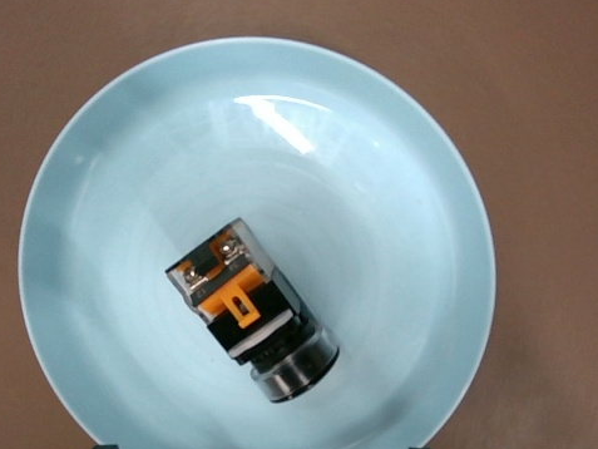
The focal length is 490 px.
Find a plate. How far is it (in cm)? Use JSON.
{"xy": [78, 236], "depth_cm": 20.0}
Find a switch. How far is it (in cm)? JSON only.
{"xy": [252, 314], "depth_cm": 17.3}
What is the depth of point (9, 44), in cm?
19.3
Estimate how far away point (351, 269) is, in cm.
20.0
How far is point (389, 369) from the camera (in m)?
0.206
